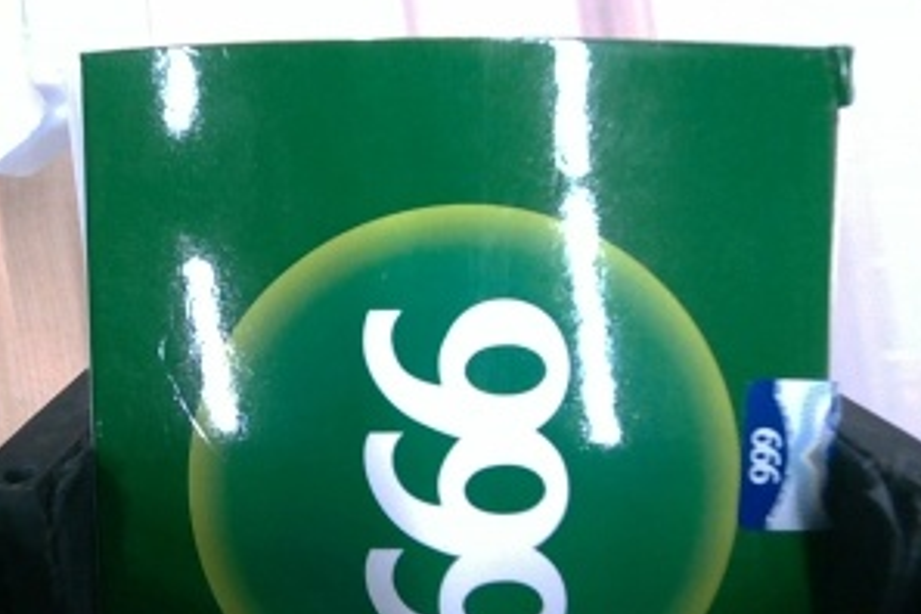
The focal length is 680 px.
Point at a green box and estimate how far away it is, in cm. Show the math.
Pixel: (460, 249)
Edge pixels: (95, 377), (824, 374)
Size in the image = √((824 − 95)² + (377 − 374)²) = 729 px
Physical size ≈ 7.7 cm
Depth = focal length × physical size ÷ size in the image = 680 × 7.7 ÷ 729 = 7.2 cm
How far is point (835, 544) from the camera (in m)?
0.07
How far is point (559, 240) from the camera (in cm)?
6.8
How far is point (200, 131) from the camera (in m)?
0.07
